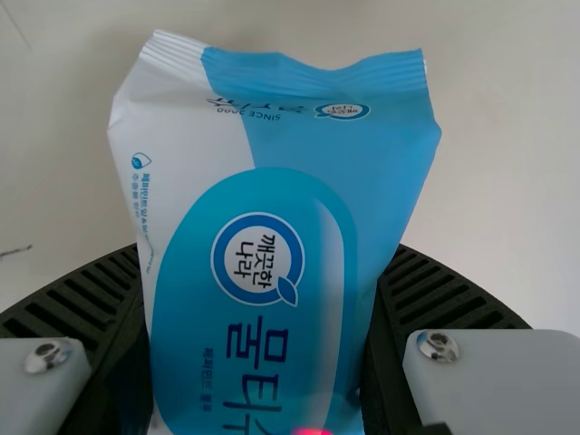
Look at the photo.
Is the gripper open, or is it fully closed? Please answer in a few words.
It is open.

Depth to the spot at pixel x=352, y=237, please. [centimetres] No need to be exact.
roughly 8 cm

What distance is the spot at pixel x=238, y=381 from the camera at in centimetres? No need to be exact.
roughly 8 cm

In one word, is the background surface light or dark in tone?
Light

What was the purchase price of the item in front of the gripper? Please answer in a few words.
The photo cannot tell.

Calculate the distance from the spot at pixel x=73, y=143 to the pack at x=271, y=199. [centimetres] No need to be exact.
roughly 11 cm

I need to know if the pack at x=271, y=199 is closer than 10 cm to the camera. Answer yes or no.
yes

